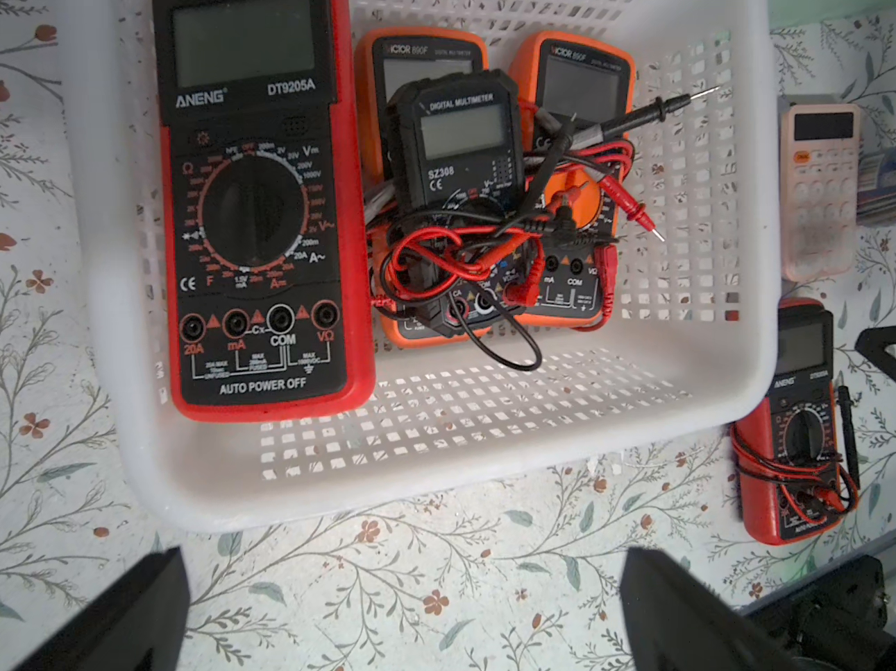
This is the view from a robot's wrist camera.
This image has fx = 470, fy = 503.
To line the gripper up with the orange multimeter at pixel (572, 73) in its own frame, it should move 112 mm right and 80 mm up.
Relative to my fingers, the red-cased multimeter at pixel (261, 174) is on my left.
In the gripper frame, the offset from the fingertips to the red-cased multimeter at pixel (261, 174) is 57 mm left, 47 mm up and 137 mm forward.
